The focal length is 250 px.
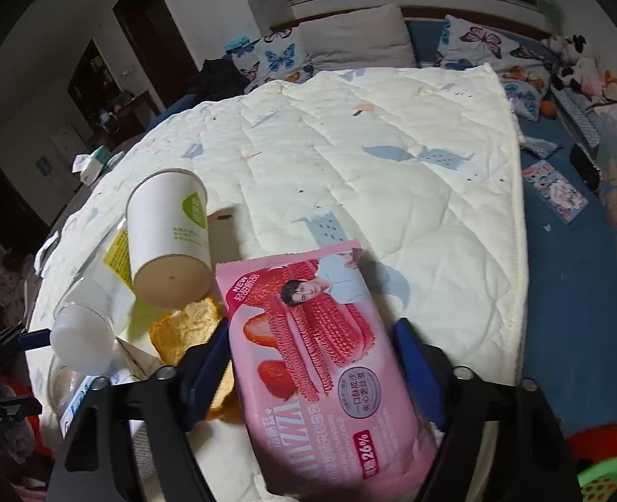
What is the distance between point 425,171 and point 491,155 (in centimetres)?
6.3

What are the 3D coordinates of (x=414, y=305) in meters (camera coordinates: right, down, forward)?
(0.053, 0.028, 0.118)

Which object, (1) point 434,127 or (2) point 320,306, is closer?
(2) point 320,306

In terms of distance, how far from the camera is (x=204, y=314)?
132 mm

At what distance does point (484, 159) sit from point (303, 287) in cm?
17.3

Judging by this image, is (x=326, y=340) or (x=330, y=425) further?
(x=326, y=340)

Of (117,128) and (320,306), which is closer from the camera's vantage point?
(320,306)

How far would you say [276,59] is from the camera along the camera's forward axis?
1208 mm

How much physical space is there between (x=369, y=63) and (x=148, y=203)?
52.01 inches

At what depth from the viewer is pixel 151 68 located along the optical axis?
1.82 metres

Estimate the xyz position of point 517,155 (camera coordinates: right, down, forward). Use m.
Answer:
(0.167, -0.078, 0.141)

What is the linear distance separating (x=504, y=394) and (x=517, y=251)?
9.7 cm

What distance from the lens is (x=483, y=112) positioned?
0.18m

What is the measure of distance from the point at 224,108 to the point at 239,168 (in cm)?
26.0

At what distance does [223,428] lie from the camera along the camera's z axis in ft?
0.35

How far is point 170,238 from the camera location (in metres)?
0.13

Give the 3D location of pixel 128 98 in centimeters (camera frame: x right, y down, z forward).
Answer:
(-223.7, -189.8, 210.5)

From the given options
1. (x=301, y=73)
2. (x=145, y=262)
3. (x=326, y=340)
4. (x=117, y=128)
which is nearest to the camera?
(x=326, y=340)

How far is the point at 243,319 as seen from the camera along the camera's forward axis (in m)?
0.10

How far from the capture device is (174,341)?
0.13m

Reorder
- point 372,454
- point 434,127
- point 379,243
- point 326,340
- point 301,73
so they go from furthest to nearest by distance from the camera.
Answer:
1. point 301,73
2. point 434,127
3. point 379,243
4. point 326,340
5. point 372,454

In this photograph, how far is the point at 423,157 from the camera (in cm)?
18.0

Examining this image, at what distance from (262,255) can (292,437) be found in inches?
4.72
